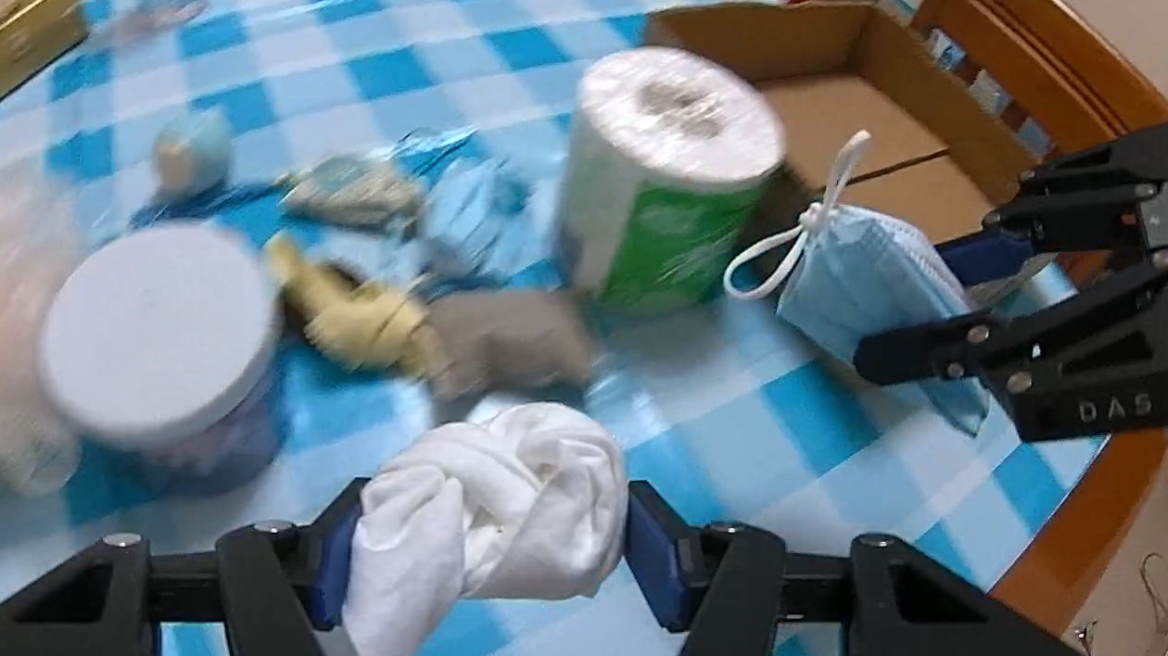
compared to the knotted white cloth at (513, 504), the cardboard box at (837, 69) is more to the right in this shot.
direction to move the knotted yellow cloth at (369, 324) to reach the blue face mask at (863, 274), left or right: right
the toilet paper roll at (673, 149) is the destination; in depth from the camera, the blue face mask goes farther
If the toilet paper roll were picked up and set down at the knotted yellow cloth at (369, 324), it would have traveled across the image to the left.
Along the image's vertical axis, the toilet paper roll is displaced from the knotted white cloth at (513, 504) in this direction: up.
